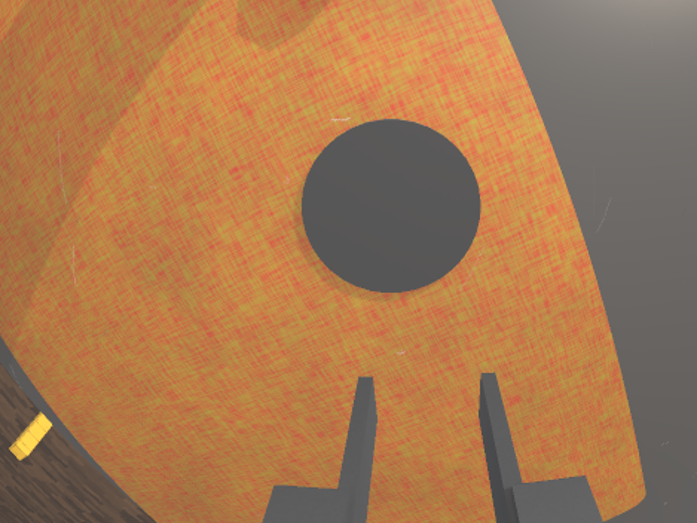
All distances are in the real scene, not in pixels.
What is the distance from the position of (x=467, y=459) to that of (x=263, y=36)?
0.915 ft

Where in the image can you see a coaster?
[391, 205]

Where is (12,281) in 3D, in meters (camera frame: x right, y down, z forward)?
(-0.238, 0.020, 0.258)

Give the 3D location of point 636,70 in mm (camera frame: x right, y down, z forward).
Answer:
(143, -95, 177)

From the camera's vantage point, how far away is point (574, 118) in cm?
19.0

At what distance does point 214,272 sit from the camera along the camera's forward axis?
0.237 meters

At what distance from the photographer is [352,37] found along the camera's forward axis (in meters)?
0.187

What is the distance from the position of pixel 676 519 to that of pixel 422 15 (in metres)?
0.484

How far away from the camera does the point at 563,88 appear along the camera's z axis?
0.609ft

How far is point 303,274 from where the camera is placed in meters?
0.232

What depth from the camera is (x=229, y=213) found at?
224 mm

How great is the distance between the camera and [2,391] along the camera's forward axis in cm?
131.5

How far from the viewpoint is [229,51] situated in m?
0.194

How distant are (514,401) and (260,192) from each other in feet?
0.627

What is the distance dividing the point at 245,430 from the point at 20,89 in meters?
0.255
